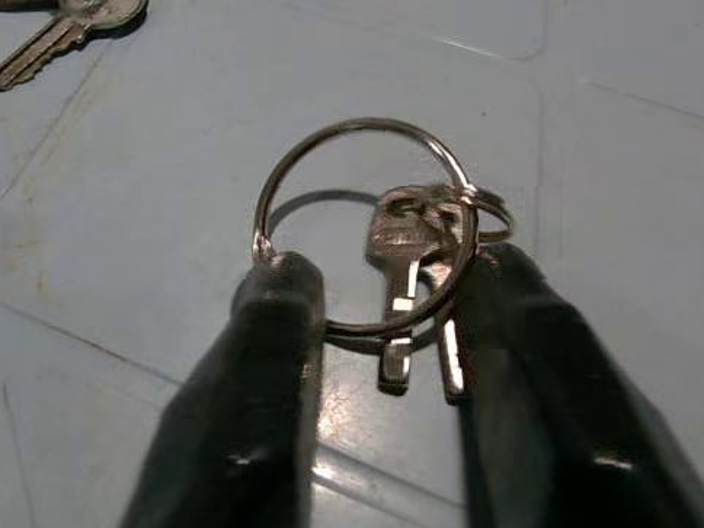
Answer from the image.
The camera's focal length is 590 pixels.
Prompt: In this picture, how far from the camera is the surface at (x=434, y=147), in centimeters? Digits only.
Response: 12.8

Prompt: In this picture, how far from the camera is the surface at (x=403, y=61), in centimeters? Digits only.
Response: 14.5

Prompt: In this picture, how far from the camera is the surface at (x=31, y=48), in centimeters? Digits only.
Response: 13.6

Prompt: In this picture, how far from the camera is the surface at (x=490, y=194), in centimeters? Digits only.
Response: 12.0

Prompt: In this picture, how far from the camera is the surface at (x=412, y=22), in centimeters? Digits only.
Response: 15.1

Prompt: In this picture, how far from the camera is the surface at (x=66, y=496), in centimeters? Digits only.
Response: 9.3

